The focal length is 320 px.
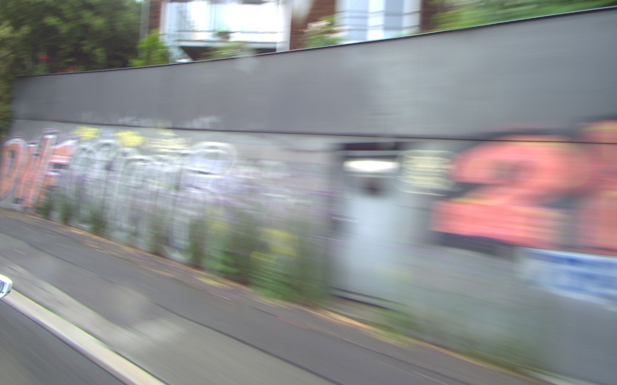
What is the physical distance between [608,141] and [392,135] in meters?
1.98

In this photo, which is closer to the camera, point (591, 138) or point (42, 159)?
point (591, 138)

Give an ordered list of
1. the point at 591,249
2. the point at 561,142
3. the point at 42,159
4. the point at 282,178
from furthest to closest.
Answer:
the point at 42,159 > the point at 282,178 > the point at 561,142 > the point at 591,249

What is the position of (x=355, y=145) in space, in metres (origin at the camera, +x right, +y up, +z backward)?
(0.60, 0.71, -4.21)

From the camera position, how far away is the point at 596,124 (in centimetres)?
290

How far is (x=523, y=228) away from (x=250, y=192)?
3277mm

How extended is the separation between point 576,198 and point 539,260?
0.64m

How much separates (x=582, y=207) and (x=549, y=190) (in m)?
0.29

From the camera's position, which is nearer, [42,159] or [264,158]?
[264,158]

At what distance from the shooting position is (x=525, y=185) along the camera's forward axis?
314 cm

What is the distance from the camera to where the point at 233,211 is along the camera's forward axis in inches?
196

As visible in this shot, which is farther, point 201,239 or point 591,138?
point 201,239

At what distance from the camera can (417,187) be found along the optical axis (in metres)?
3.67

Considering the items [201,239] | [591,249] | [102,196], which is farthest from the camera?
[102,196]

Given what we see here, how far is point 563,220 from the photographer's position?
2.95 metres

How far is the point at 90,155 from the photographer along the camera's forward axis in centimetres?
741

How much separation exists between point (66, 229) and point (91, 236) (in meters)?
0.87

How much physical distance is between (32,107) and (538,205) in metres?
11.7

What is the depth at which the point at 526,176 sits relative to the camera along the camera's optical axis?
3153 millimetres

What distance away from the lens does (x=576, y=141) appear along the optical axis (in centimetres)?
298

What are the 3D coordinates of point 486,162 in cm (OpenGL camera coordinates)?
(186, 39, -334)

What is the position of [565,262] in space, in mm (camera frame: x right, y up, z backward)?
(2341, -544, -2908)

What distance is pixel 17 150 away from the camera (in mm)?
8960
